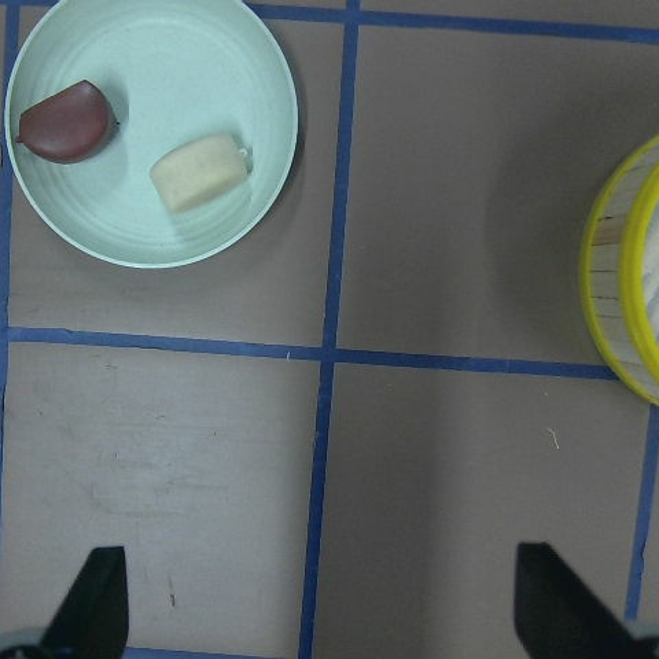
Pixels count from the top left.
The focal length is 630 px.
1. What's the left-right and up-down distance between where the gripper is pointing and the cream-white bun seen at column 199, row 173?
left 5.7 centimetres; up 13.4 centimetres
2. Side of the dark reddish-brown bun seen at column 67, row 121 with respect to the end effector: left or right?
left
3. How much farther forward along the gripper's axis is the dark reddish-brown bun seen at column 67, row 121 than the fingertips?
27.5 centimetres
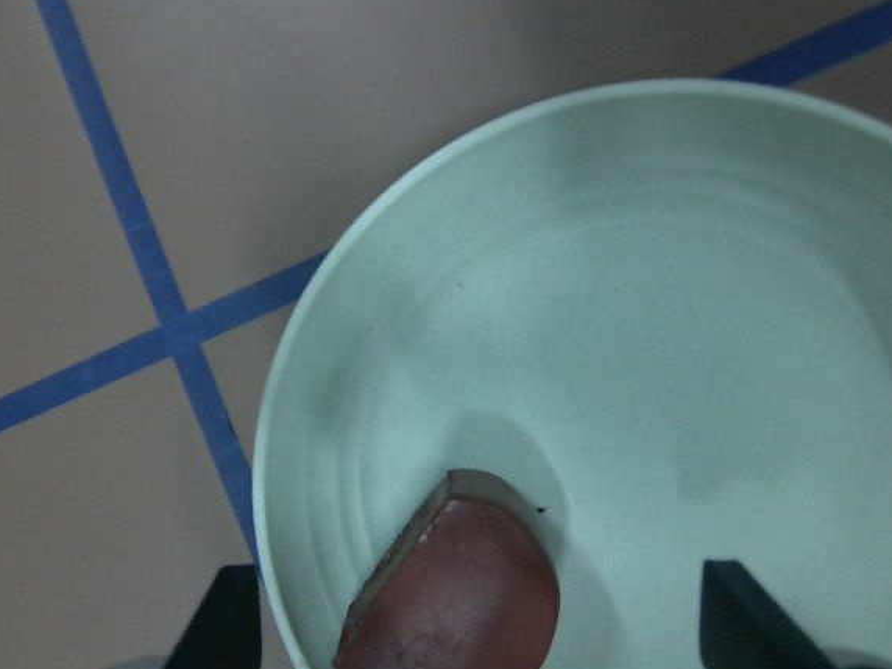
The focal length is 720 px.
4. What's the left-right and up-down distance between where the gripper is pointing and the dark reddish-brown soft bun seen at column 454, row 598?
left 0.4 centimetres; down 0.6 centimetres
